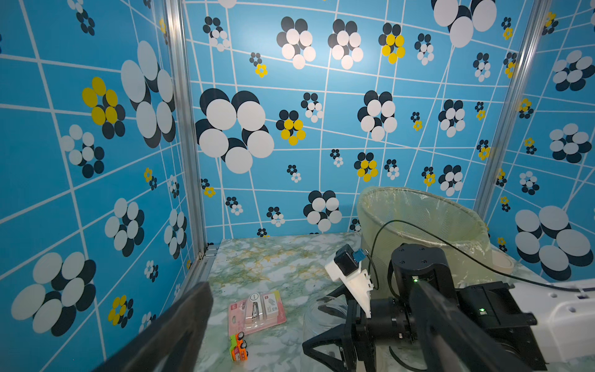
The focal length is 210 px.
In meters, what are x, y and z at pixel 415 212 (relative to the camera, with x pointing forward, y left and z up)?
(0.603, -0.313, -0.101)

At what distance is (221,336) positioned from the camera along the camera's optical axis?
48.1cm

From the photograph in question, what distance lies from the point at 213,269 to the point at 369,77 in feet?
2.61

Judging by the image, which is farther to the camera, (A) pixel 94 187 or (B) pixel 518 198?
(B) pixel 518 198

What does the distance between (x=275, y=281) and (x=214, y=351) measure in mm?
217

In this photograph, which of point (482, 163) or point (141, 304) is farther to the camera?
point (482, 163)

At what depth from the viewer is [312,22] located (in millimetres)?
644

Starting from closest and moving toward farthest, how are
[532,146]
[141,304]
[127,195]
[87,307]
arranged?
[87,307] → [127,195] → [141,304] → [532,146]

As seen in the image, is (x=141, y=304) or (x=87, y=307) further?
(x=141, y=304)

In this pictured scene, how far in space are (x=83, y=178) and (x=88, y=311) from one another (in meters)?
0.20

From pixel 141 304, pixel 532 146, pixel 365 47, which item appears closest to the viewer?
pixel 141 304

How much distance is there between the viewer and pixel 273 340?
48.1 centimetres

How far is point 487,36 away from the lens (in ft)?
2.44

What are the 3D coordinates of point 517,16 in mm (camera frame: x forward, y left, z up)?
(732, -745, 526)

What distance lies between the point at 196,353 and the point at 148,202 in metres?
0.52

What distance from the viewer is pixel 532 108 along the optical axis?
775 mm

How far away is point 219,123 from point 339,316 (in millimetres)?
621

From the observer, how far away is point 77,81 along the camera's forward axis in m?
0.32

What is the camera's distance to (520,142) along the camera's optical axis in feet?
2.67

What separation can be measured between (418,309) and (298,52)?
715 millimetres

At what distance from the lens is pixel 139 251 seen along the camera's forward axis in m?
0.46

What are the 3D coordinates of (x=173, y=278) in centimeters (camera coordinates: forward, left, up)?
(61.1, 39.5, -28.6)

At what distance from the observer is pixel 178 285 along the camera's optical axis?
64.0 cm
